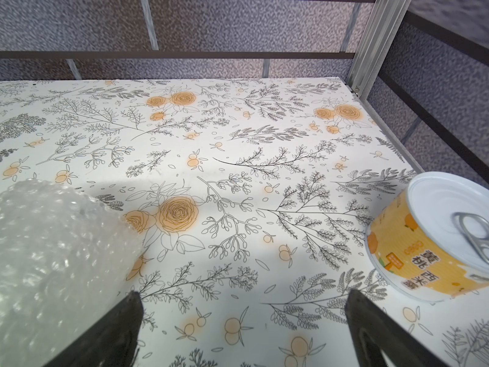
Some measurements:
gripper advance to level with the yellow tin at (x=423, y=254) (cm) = 4.3
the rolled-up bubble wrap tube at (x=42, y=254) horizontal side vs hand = left
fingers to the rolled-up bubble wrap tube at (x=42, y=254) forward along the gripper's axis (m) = 0.018
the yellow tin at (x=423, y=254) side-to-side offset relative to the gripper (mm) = 121 right
